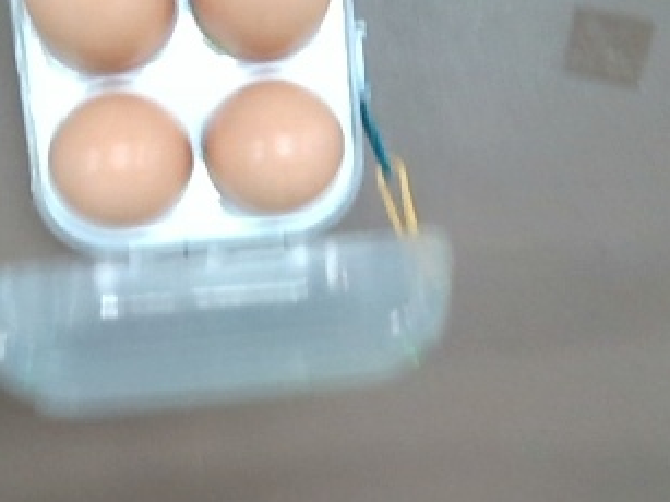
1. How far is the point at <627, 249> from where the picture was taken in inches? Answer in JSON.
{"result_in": 12.2}
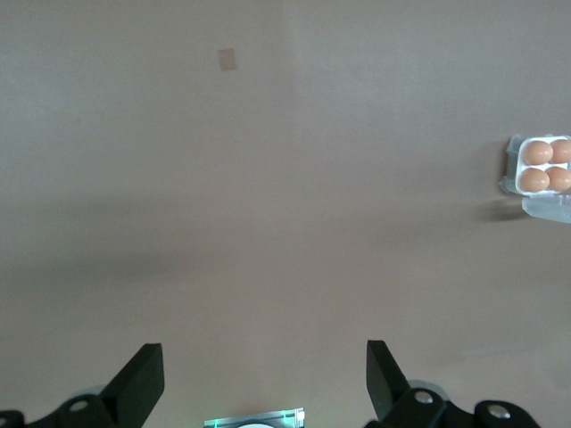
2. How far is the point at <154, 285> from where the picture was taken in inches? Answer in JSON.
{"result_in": 22.7}
